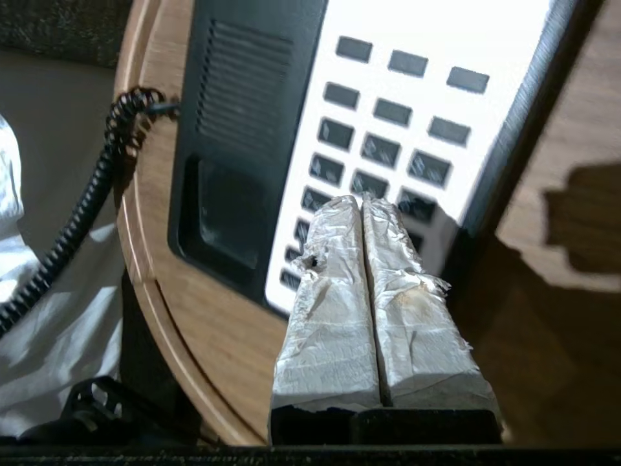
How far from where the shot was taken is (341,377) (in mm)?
71

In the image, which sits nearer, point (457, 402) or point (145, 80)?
point (457, 402)

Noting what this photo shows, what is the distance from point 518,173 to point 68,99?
0.562 m

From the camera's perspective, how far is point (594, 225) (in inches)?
6.17

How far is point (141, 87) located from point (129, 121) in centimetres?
2.4

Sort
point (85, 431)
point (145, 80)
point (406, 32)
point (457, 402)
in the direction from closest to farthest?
point (457, 402), point (406, 32), point (145, 80), point (85, 431)

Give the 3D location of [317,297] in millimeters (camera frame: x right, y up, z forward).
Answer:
(1, -13, 86)

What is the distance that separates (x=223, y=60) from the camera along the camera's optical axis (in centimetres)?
17.8

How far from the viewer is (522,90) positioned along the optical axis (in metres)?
0.128

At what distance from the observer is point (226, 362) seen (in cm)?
25.5

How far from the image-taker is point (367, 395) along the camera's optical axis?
69 millimetres

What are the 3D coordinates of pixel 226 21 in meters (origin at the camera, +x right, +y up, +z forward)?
(-0.034, 0.086, 0.169)

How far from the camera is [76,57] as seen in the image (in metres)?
0.520

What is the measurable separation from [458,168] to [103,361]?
71.1cm

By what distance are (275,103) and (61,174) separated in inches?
19.65

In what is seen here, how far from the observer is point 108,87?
1.890 feet
